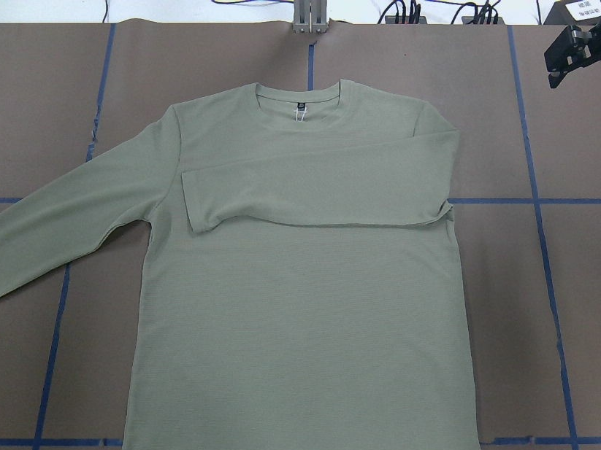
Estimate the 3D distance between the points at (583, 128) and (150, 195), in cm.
80.1
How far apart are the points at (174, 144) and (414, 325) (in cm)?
53.4
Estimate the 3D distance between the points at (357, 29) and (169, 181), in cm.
49.2
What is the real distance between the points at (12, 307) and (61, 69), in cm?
47.6
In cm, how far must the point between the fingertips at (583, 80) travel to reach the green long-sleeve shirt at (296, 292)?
52.5
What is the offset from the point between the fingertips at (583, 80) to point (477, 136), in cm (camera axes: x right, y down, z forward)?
-8.2, 2.3, 22.4
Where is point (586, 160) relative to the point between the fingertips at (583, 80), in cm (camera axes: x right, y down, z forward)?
11.4, 7.0, 21.1
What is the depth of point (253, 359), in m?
0.80
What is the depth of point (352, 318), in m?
0.82
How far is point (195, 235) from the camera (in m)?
0.87
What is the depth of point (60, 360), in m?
0.79
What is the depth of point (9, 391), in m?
0.77
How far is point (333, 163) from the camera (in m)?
0.92
